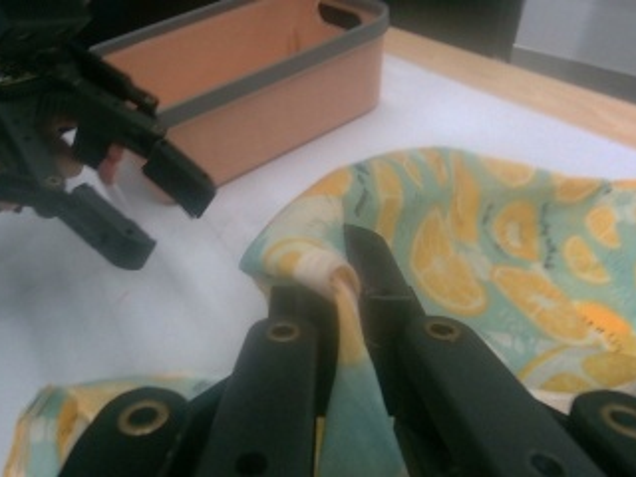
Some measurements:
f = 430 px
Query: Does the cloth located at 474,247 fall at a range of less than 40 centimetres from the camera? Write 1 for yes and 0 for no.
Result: 1
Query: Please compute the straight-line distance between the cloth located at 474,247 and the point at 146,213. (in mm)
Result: 260
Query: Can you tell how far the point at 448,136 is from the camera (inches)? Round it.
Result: 15
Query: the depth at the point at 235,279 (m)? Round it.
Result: 0.30
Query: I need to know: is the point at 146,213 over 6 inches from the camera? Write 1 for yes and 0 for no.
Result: 1
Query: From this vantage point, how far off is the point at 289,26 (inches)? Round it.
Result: 20
